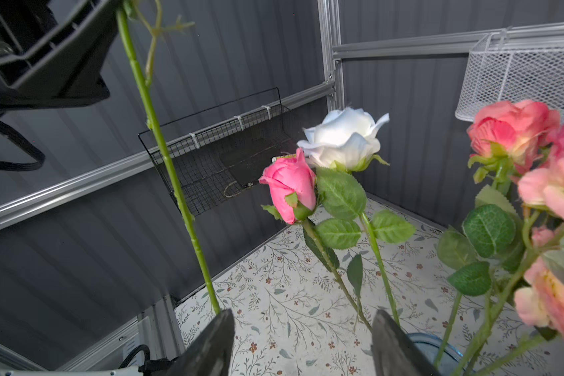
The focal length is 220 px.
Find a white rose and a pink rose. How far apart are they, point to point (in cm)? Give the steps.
White rose: at (342, 142), depth ≈ 18.8 cm
Pink rose: at (288, 176), depth ≈ 20.0 cm
Difference across the image ≈ 5.3 cm
Depth difference = 20.0 - 18.8 = 1.2 cm
Total distance = √(difference across the image² + depth difference²) = √(5.3² + 1.2²) = 5.4 cm
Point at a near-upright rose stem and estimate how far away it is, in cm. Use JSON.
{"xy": [120, 15], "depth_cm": 12.2}
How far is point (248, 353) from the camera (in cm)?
50.1
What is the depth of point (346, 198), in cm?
21.5
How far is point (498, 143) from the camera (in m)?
0.229
